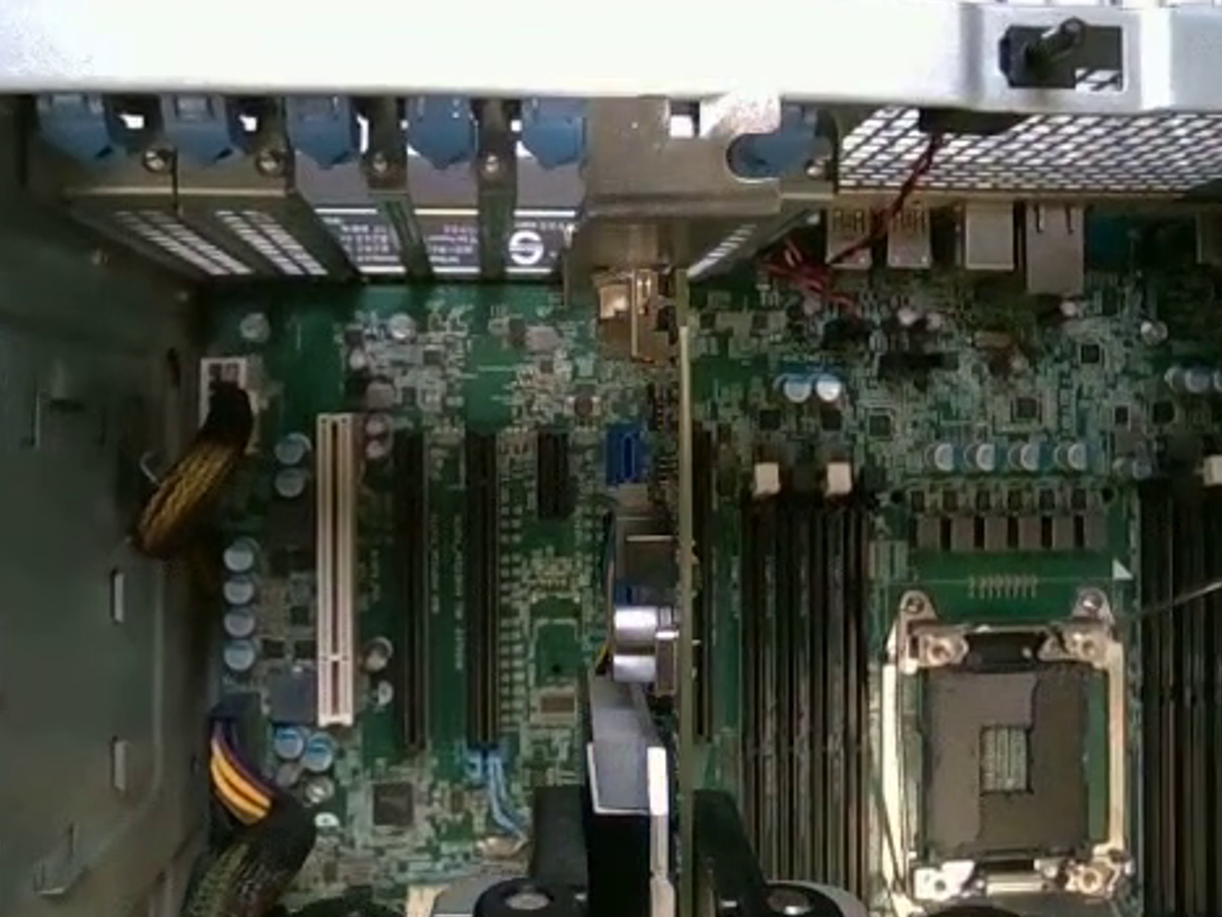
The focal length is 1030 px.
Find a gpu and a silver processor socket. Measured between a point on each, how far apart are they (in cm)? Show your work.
Gpu: pixel (625, 766), depth ≈ 12.4 cm
Silver processor socket: pixel (1006, 738), depth ≈ 30.7 cm
Difference across the image ≈ 13.9 cm
Depth difference = 30.7 - 12.4 = 18.3 cm
Straight-line distance = √(difference across the image² + depth difference²) = √(13.9² + 18.3²) = 23.0 cm
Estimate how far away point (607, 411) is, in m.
0.302
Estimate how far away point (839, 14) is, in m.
0.152
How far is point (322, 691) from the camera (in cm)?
28.1
